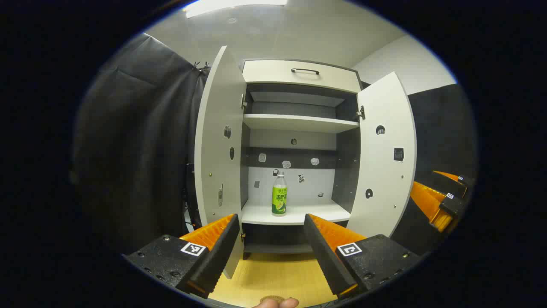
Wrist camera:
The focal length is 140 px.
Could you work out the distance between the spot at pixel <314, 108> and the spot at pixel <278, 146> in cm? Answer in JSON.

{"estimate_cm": 32.3}

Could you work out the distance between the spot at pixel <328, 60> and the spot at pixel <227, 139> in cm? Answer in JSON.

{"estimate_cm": 224.2}

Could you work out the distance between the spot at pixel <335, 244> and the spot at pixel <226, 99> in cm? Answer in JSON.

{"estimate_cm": 35.5}

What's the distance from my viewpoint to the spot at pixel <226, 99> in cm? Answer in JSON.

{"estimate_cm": 29.1}

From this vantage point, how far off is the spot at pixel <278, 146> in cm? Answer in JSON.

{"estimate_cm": 71.7}

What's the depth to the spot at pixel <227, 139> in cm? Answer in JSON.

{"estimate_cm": 32.4}

